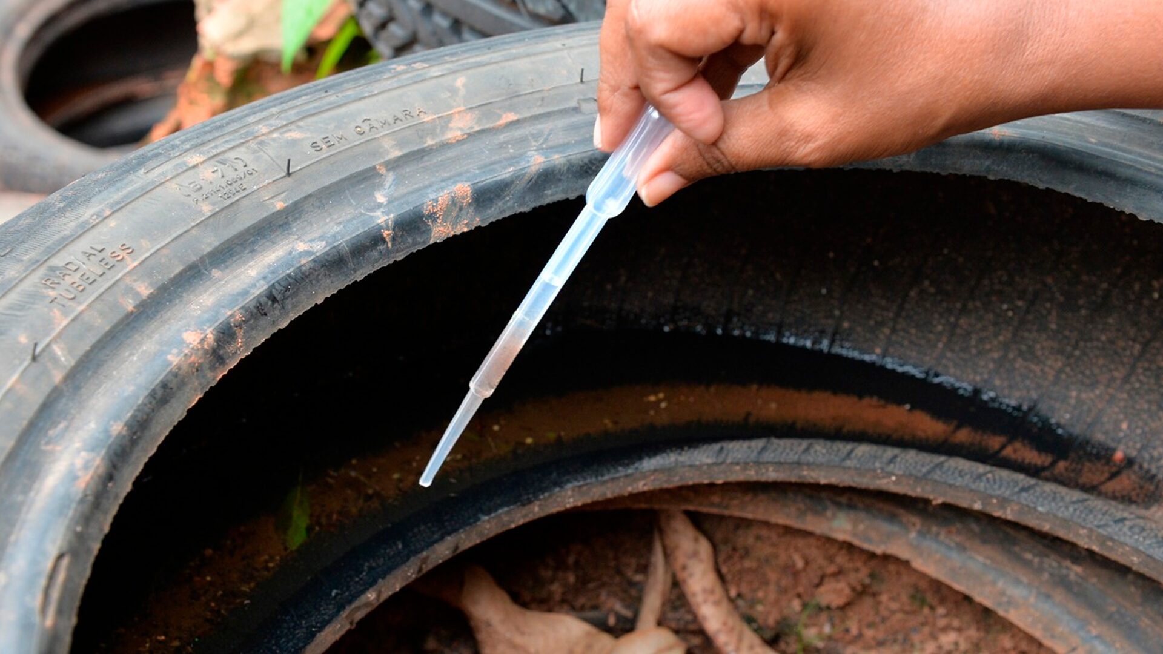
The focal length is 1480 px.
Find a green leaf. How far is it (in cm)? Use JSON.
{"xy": [294, 517], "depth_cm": 52.3}
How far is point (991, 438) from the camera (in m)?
0.59
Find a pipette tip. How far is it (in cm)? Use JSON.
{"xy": [451, 435], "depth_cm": 44.7}
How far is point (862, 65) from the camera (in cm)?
38.2
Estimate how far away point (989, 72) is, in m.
0.39
